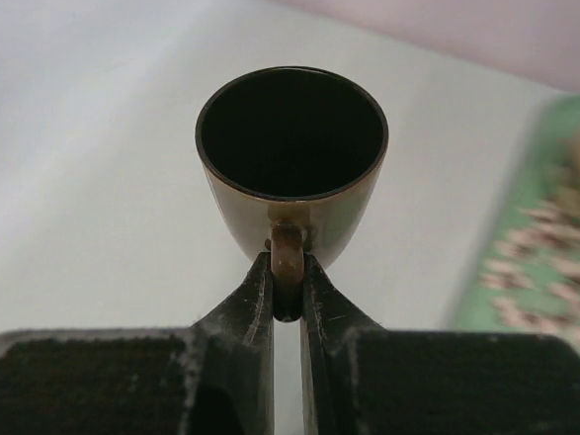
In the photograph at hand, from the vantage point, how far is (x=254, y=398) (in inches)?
2.70

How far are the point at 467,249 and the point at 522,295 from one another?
0.061 m

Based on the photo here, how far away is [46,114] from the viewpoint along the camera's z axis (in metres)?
0.493

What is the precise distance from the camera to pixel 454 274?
36.5 centimetres

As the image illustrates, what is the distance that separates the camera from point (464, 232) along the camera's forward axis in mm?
383

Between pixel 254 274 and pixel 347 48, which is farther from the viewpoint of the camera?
pixel 347 48

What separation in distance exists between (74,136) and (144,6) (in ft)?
0.819

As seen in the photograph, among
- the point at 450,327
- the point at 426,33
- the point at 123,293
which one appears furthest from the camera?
the point at 426,33

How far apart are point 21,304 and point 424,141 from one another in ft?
1.494

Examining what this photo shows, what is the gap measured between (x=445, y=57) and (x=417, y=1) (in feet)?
0.254

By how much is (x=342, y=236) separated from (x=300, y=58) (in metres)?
0.418

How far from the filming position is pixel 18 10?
1.961 ft

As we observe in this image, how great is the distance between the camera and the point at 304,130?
17.2 cm

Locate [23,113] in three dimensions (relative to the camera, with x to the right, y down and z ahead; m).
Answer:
(-0.345, -0.135, 0.496)

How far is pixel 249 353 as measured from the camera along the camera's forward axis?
0.209 feet

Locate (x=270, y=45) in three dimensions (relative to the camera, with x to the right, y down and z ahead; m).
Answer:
(-0.027, -0.233, 0.524)

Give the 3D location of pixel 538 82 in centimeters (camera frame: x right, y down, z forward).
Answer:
(30.4, -16.5, 46.8)

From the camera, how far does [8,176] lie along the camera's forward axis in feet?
1.482

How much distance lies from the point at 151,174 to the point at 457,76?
15.35 inches

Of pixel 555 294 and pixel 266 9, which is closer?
pixel 555 294

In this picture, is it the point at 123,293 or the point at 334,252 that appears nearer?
the point at 334,252

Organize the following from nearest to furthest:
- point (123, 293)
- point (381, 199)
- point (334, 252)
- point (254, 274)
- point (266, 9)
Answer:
point (254, 274) → point (334, 252) → point (123, 293) → point (381, 199) → point (266, 9)

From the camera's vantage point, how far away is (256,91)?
0.155 meters
